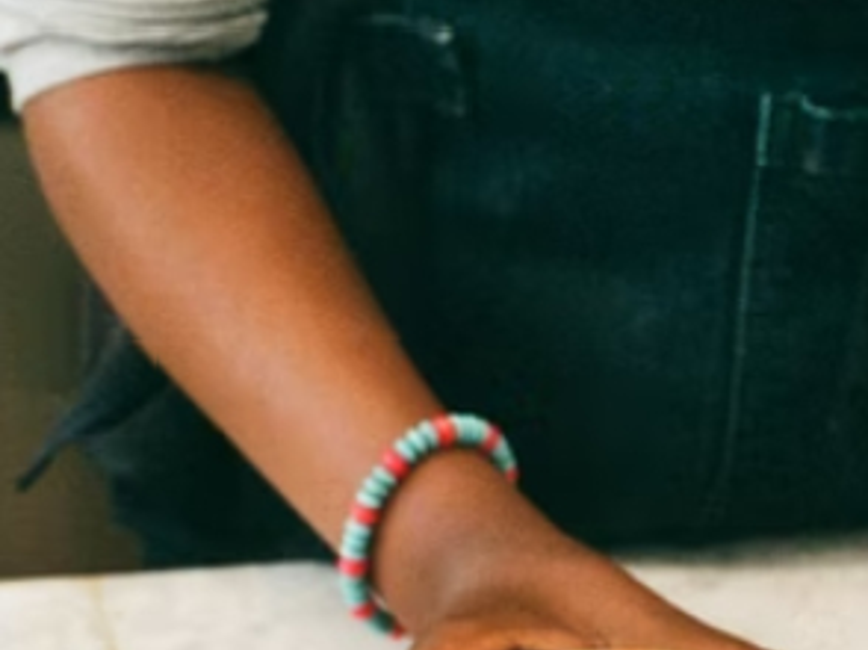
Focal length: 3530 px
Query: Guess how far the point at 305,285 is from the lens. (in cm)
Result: 114 cm
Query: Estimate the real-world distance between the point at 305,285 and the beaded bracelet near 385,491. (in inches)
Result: 3 in
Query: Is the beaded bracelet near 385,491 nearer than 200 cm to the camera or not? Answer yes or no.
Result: yes
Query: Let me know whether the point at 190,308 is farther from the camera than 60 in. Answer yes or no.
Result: no
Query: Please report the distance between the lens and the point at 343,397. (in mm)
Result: 1113 mm
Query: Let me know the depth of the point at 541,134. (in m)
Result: 1.21 m
